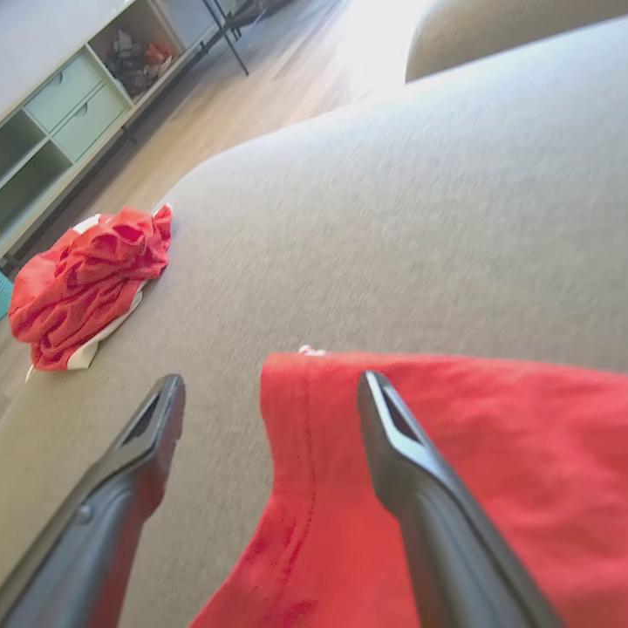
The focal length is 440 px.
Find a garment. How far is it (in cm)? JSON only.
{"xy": [82, 280], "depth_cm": 34.9}
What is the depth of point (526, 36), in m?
0.433
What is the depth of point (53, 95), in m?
1.793
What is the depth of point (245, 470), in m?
0.208
